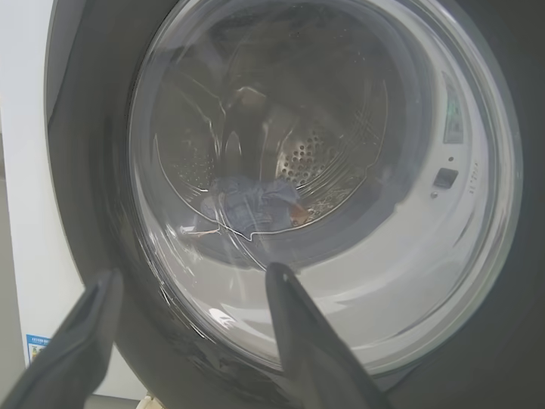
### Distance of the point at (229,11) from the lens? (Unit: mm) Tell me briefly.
About 360mm from the camera.

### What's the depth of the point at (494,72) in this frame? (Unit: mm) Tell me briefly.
Approximately 364mm.

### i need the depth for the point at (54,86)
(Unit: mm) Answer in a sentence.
Its depth is about 315mm.

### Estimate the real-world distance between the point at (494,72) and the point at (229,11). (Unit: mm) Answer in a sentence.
My estimate is 243mm.

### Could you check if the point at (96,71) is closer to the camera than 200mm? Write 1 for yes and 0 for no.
0

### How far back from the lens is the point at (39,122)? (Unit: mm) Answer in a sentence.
It's 351mm away.

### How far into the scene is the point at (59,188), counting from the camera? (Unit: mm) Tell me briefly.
350mm.

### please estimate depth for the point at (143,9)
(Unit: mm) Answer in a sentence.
I'd say 307mm.

